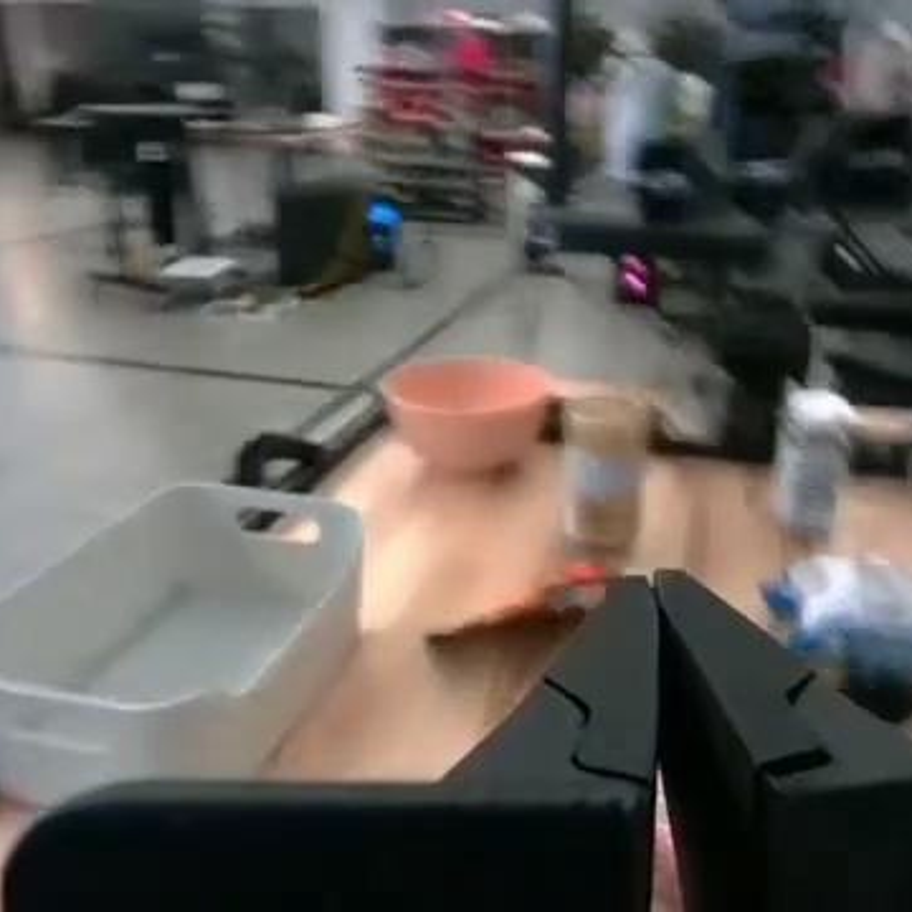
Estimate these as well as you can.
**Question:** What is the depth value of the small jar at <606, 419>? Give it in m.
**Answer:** 0.574 meters.

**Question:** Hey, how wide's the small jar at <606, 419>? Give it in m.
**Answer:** 0.054 meters.

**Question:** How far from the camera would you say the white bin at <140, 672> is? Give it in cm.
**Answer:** 47.0 centimeters.

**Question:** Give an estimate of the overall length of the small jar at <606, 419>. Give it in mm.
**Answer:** 110 millimeters.

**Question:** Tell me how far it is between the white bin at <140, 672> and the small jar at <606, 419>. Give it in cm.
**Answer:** 32.9 centimeters.

